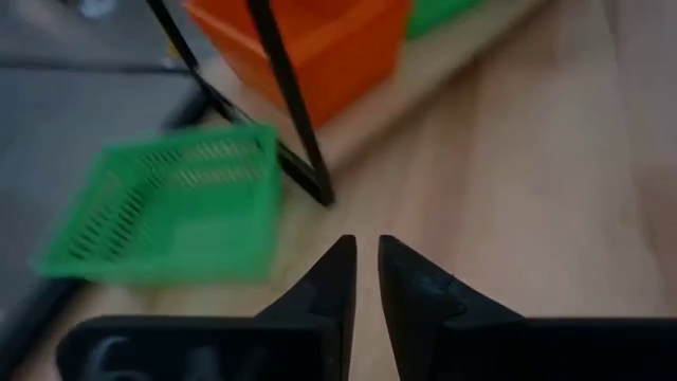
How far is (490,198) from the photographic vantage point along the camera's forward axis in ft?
0.81

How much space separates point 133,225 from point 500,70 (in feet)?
1.17

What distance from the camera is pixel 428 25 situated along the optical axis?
0.973 ft

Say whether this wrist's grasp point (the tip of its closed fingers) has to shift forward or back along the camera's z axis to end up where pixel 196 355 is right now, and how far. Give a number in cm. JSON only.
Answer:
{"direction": "back", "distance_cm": 7.6}

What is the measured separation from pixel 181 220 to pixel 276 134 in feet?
0.36

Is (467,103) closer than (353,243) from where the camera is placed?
No

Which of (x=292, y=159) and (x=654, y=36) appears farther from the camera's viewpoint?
(x=654, y=36)

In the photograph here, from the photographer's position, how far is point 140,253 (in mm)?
269

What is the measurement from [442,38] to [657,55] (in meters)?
0.19

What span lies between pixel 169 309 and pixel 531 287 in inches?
9.46

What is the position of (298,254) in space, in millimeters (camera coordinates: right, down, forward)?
(-30, 44, 248)

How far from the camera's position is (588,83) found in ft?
0.96

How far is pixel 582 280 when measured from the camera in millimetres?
204

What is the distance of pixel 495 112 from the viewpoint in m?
0.29

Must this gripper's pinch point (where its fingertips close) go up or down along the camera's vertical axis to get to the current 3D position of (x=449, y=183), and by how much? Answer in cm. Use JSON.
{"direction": "up", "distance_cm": 2.7}

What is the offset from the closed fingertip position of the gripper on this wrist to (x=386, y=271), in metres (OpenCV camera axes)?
(0.002, 0.002, -0.018)

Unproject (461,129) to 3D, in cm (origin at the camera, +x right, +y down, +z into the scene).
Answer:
(10.2, -5.4, 28.8)

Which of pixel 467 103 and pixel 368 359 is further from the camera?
pixel 467 103

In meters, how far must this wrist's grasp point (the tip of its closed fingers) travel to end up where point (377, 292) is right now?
0.12

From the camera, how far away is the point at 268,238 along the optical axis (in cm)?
23.2

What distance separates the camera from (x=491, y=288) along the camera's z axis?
211 mm

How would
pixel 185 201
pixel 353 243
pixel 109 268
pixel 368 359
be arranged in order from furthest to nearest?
pixel 185 201, pixel 109 268, pixel 368 359, pixel 353 243

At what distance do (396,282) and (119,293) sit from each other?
0.26 metres

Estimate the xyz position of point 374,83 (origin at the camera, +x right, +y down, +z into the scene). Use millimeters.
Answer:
(27, -87, 269)

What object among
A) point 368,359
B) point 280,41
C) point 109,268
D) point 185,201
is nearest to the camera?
point 280,41

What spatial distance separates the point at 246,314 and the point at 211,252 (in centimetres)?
5.9

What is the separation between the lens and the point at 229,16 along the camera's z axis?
0.969 feet
